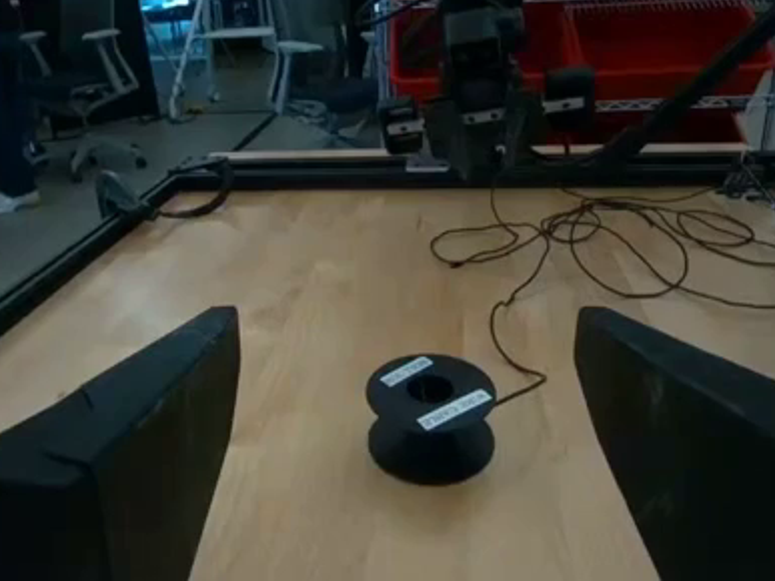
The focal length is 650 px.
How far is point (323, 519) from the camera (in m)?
0.307
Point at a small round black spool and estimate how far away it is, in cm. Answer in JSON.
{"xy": [437, 457], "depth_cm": 33.2}
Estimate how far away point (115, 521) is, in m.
0.062
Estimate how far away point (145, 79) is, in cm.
410.5
